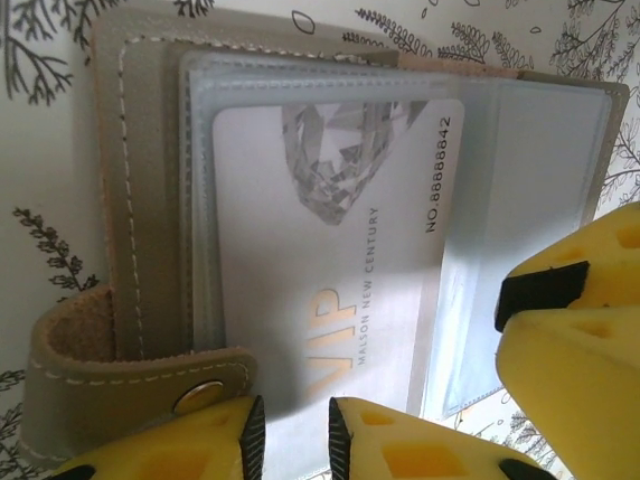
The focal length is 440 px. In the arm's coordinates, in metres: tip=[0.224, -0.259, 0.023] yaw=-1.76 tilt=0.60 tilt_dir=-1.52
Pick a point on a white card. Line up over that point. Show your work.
White card: at (318, 266)
Going straight down, the gripper lands at: (291, 411)
Offset right in the picture ≈ 0.005 m
Offset up in the picture ≈ 0.033 m
Picture right, in the arm's axes = (cos(yaw), sin(yaw)) = (cos(-1.76), sin(-1.76)) = (-0.188, -0.982)
Picture up, in the arm's axes = (-sin(yaw), cos(yaw)) = (0.982, -0.188)
Move = offset right × picture right + offset up × picture up = 0.005 × (-0.188, -0.982) + 0.033 × (0.982, -0.188) = (0.031, -0.011) m
New position = tip + move = (0.224, -0.259) + (0.031, -0.011) = (0.255, -0.270) m
Distance to move = √(0.031² + (-0.011)²) = 0.033 m
Lined up before the move (within 0.02 m)? 0.033 ≥ 0.02, so no
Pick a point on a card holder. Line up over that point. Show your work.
Card holder: at (139, 212)
Going straight down, the gripper lands at: (291, 411)
Offset right in the picture ≈ -0.026 m
Offset up in the picture ≈ 0.048 m
Picture right, in the arm's axes = (cos(yaw), sin(yaw)) = (cos(-1.76), sin(-1.76)) = (-0.188, -0.982)
Picture up, in the arm's axes = (-sin(yaw), cos(yaw)) = (0.982, -0.188)
Move = offset right × picture right + offset up × picture up = -0.026 × (-0.188, -0.982) + 0.048 × (0.982, -0.188) = (0.052, 0.017) m
New position = tip + move = (0.224, -0.259) + (0.052, 0.017) = (0.276, -0.242) m
Distance to move = √(0.052² + 0.017²) = 0.055 m
Lined up before the move (within 0.02 m)? 0.055 ≥ 0.02, so no
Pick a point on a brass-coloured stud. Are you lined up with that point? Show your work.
Brass-coloured stud: at (198, 397)
Going straight down, the gripper lands at: (291, 411)
Offset right in the picture ≈ -0.022 m
Offset up in the picture ≈ 0.014 m
Picture right, in the arm's axes = (cos(yaw), sin(yaw)) = (cos(-1.76), sin(-1.76)) = (-0.188, -0.982)
Picture up, in the arm's axes = (-sin(yaw), cos(yaw)) = (0.982, -0.188)
Move = offset right × picture right + offset up × picture up = -0.022 × (-0.188, -0.982) + 0.014 × (0.982, -0.188) = (0.018, 0.019) m
New position = tip + move = (0.224, -0.259) + (0.018, 0.019) = (0.242, -0.240) m
Distance to move = √(0.018² + 0.019²) = 0.026 m
Lined up (within 0.02 m)? 0.026 ≥ 0.02, so no
